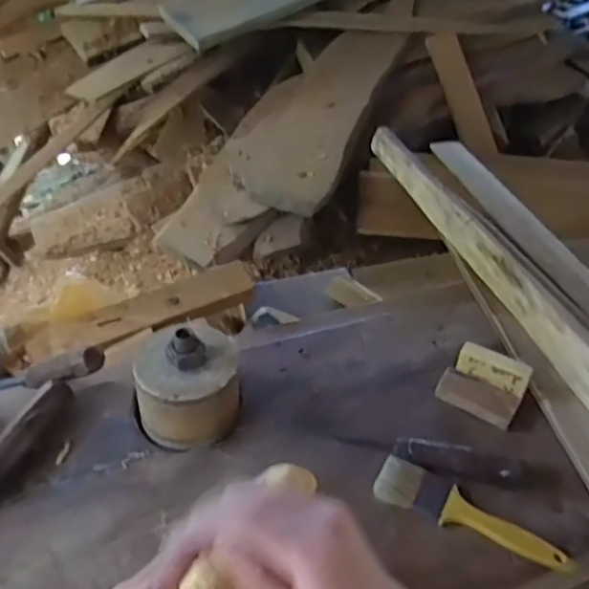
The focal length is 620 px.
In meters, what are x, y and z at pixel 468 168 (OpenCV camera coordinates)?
(0.274, -0.199, 0.983)

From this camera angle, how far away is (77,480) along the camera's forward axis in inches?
22.57

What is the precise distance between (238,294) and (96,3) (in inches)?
73.41

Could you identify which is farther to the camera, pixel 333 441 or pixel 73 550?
pixel 333 441

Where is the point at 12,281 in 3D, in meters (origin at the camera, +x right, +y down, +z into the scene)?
(-1.040, -0.048, 2.301)

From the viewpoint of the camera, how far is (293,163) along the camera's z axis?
6.305 feet

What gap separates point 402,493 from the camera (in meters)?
0.570

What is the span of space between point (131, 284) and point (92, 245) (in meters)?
0.190

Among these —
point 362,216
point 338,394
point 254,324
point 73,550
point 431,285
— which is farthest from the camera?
point 362,216

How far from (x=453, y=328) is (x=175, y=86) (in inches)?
72.76

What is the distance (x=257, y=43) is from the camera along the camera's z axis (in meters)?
2.492

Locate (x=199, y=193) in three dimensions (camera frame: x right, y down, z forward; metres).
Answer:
(-0.284, -0.301, 1.860)

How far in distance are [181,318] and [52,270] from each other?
64.50 inches

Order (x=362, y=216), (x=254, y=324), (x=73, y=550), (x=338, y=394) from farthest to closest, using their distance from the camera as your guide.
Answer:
(x=362, y=216) > (x=254, y=324) > (x=338, y=394) > (x=73, y=550)

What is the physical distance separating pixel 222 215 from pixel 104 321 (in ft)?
3.319

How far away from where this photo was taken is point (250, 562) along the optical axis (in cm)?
36.2

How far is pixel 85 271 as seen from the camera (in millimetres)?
2185

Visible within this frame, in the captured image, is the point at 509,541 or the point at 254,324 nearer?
the point at 509,541

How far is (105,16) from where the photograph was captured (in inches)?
87.30

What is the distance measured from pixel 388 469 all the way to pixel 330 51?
2039 mm

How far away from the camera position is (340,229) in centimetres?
214.8

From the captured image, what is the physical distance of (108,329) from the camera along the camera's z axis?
2.645 ft

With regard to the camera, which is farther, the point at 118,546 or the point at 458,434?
the point at 458,434
